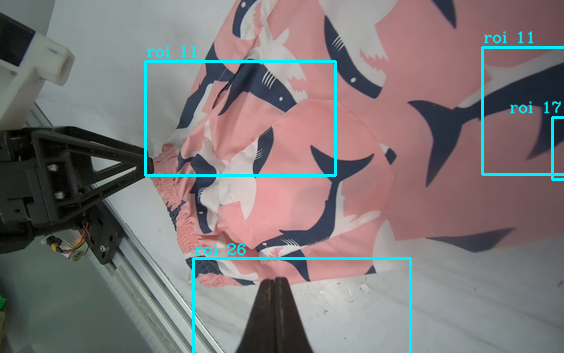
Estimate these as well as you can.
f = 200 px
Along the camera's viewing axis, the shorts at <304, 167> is 18.9 cm out.
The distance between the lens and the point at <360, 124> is 17.5 cm.
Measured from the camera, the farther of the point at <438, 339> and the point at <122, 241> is the point at <122, 241>.
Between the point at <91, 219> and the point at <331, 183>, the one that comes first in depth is the point at <331, 183>.
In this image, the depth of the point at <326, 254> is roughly 18.9 cm.
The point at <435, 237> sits 16.1 cm from the camera.
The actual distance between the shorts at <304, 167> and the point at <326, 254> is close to 8.0 cm.
